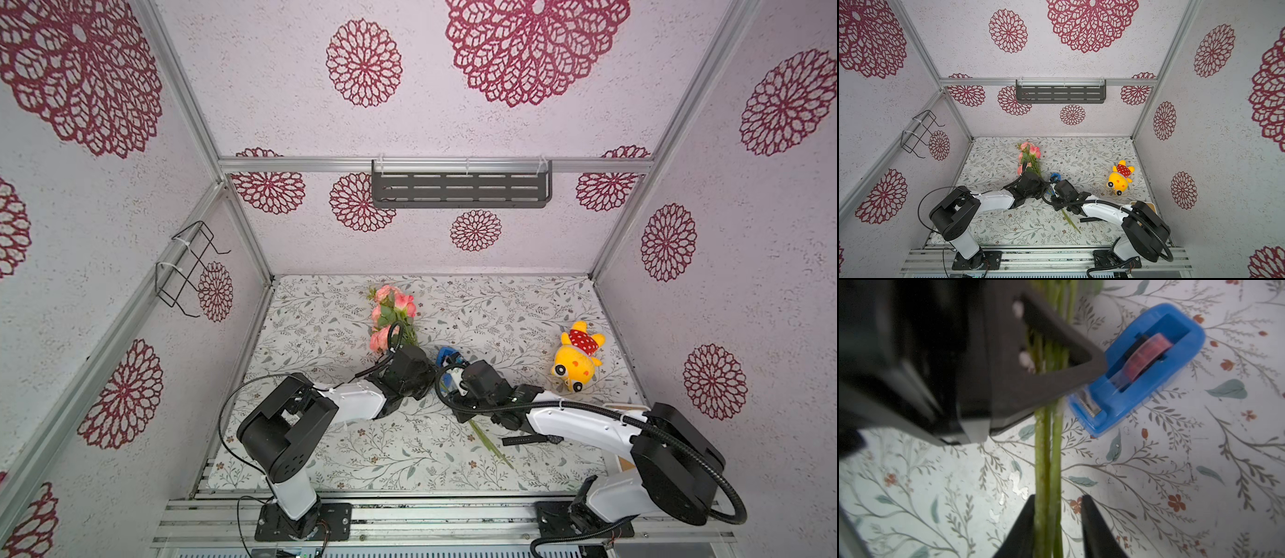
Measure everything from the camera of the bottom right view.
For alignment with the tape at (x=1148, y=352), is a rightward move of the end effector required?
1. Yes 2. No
1
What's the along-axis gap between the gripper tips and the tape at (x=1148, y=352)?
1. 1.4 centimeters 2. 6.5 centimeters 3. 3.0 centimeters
2
